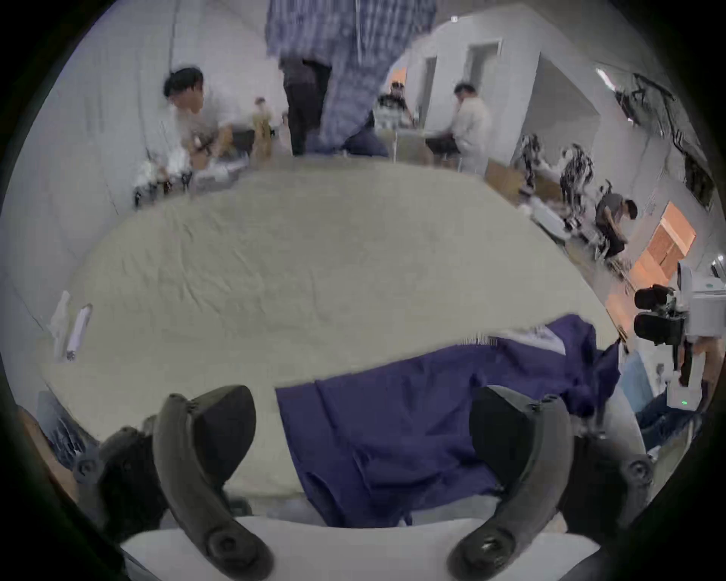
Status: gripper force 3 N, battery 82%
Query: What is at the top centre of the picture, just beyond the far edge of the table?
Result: It is a person standing in a blue checked shirt, with their head out of view.
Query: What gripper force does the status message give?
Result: 3 N
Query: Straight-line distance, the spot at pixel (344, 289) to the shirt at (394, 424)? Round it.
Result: approx. 22 cm
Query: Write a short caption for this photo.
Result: A robot's grippers are poised by a dark blue garment on a pale covered table, with people working in the background.
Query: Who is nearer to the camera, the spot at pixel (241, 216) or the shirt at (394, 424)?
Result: the shirt at (394, 424)
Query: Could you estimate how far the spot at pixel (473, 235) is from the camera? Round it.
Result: approx. 54 cm
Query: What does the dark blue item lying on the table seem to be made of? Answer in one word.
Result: Fabric
